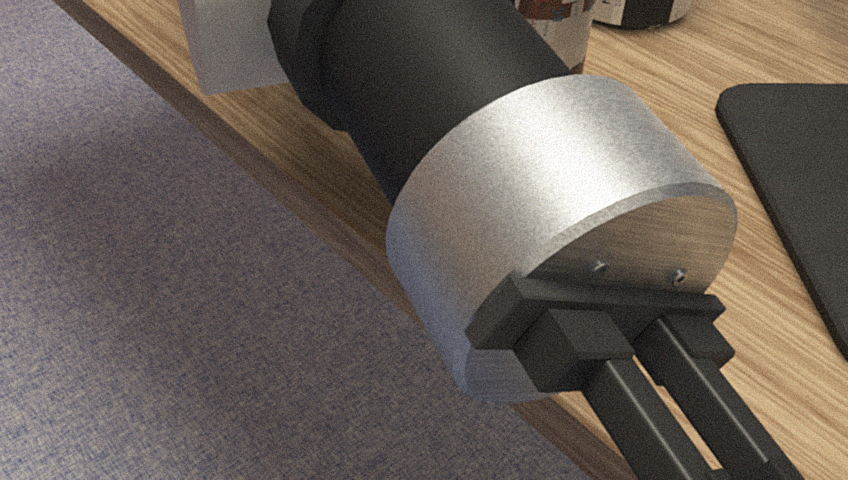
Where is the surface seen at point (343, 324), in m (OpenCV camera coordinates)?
(-0.136, 0.143, 1.442)

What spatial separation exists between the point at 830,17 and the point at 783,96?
5.41 inches

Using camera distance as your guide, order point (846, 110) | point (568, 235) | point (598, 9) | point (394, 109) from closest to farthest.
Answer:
point (568, 235) < point (394, 109) < point (846, 110) < point (598, 9)

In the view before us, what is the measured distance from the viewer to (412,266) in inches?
8.28

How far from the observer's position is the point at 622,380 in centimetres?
18.1

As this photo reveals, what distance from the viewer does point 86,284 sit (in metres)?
1.491

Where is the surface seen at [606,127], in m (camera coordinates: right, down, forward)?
(0.042, -0.026, 0.196)

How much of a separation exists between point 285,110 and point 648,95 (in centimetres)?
21.0

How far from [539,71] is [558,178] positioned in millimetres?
46

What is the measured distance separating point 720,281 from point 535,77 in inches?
8.17

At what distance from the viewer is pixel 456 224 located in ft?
0.642

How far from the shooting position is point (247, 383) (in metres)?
1.344

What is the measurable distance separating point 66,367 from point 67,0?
90.6 centimetres

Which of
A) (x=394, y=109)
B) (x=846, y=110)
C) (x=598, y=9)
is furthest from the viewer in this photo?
(x=598, y=9)

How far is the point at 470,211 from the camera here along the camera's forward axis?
0.193 m

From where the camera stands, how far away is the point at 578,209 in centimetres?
18.1

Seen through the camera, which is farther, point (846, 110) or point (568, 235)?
point (846, 110)

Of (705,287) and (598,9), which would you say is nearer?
(705,287)

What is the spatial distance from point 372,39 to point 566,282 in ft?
0.308

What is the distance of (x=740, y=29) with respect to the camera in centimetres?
56.3

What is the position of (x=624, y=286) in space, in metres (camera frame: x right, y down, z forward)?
(0.049, 0.011, 0.208)

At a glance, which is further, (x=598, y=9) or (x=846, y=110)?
(x=598, y=9)

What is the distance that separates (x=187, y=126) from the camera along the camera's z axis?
1849 millimetres
